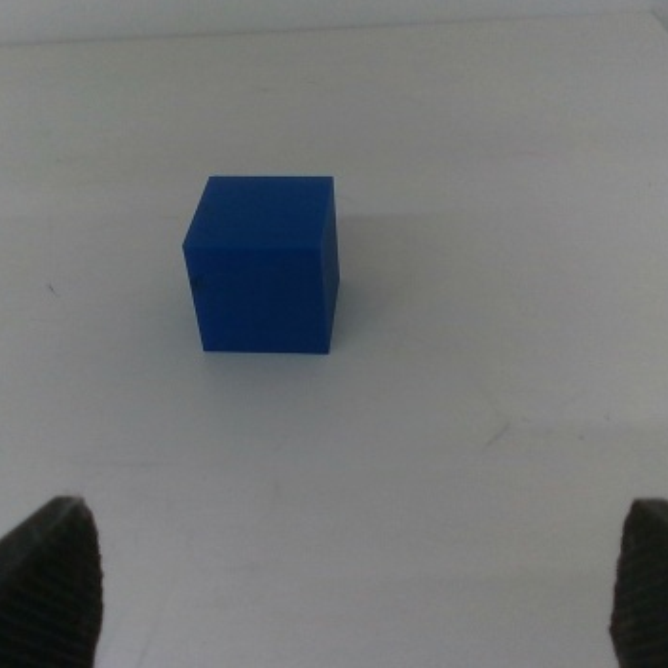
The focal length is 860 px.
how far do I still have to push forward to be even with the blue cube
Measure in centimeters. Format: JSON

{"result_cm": 20.0}

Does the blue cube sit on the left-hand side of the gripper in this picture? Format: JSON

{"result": true}

